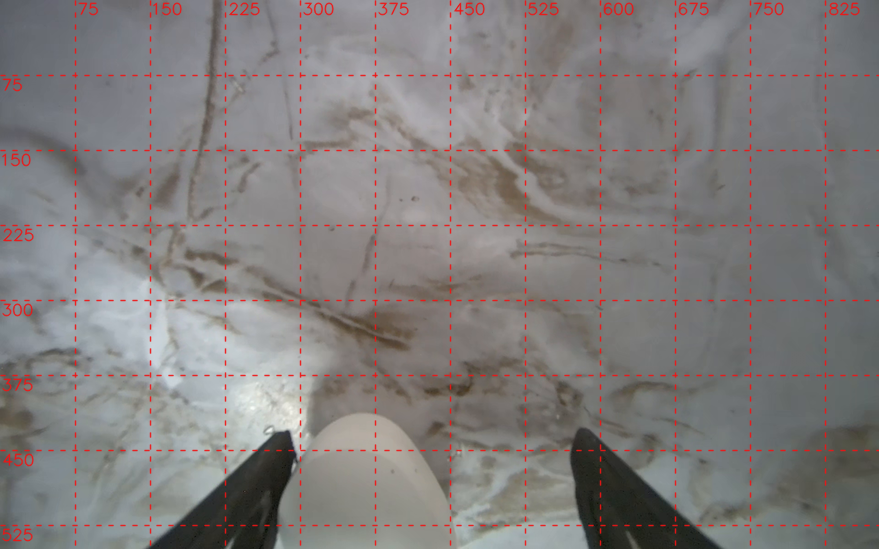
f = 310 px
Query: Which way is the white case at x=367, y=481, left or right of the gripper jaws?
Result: Left
